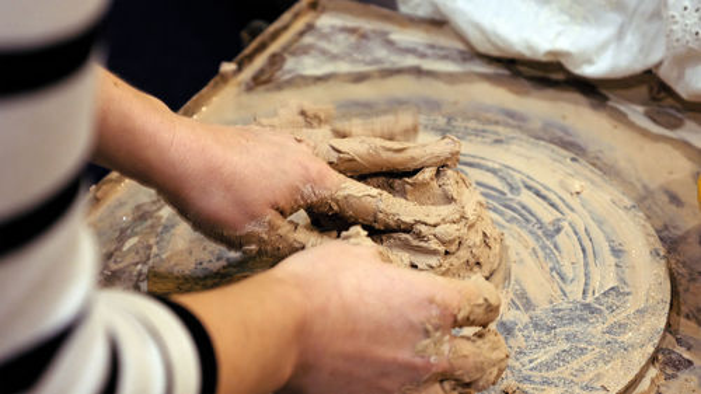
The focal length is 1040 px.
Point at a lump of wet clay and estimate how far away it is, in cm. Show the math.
Location: (400, 226)
Endpoints: (293, 108), (506, 361)
Size in pixels = sqrt((506 - 293)**2 + (361 - 108)**2) = 331 px
Physical size ~ 19.8 cm
Distance from the camera = focal length * physical size / size in pixels = 1040 * 19.8 / 331 = 62.2 cm
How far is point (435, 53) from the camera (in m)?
0.832
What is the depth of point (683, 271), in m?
0.654
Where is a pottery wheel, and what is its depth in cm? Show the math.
Location: (565, 265)
Endpoints: (506, 131), (621, 389)
Size in pixels = sqrt((621 - 506)**2 + (389 - 131)**2) = 282 px
Physical size ~ 17.6 cm
Distance from the camera = focal length * physical size / size in pixels = 1040 * 17.6 / 282 = 64.9 cm
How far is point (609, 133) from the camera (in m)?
0.750
